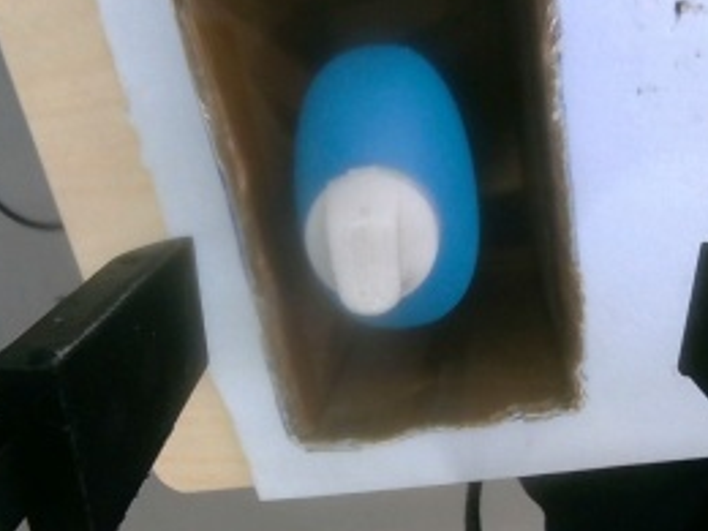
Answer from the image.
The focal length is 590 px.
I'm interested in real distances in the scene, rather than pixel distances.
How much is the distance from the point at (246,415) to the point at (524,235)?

The actual distance between the point at (246,415) and the point at (524,235) is close to 0.218 m.

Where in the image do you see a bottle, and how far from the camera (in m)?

(388,183), 0.140 m

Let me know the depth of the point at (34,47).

The distance between the lens and the point at (34,47) is 0.368 m.

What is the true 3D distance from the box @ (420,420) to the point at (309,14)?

From the box @ (420,420) to the point at (309,14) it is 0.199 m.

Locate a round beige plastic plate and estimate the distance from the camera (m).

I don't see the round beige plastic plate anywhere in the frame.

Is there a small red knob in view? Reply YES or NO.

NO.

